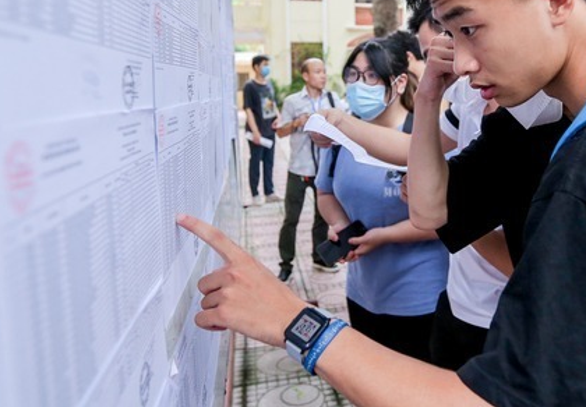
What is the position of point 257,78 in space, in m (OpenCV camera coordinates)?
(-0.42, -1.52, 7.29)

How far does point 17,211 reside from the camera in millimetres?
507

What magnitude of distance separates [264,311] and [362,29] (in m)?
18.2

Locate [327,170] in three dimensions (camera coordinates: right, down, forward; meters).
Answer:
(0.16, -0.15, 2.75)

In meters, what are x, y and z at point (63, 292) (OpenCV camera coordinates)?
(-0.22, 0.08, 0.61)

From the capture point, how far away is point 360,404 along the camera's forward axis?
2.97ft

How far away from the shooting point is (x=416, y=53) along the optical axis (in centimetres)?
266

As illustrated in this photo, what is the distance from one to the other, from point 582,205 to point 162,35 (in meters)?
0.75

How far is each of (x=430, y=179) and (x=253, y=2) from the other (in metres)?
23.0

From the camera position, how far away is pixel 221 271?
1.09m

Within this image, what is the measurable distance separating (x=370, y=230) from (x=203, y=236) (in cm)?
129

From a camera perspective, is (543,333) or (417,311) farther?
(417,311)

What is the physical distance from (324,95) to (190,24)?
3547 millimetres

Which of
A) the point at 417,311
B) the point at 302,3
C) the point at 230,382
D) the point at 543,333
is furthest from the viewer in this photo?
the point at 302,3

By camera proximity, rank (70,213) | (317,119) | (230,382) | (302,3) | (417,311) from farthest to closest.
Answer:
1. (302,3)
2. (230,382)
3. (417,311)
4. (317,119)
5. (70,213)

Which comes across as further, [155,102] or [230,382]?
[230,382]

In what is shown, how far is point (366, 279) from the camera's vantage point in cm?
244

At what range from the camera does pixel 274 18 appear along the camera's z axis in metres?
19.3

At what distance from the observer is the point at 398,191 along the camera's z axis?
237 centimetres

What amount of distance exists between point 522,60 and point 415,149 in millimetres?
582

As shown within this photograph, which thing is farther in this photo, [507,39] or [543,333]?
[507,39]

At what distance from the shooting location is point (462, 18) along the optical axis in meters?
0.98

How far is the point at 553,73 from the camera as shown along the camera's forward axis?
100 centimetres
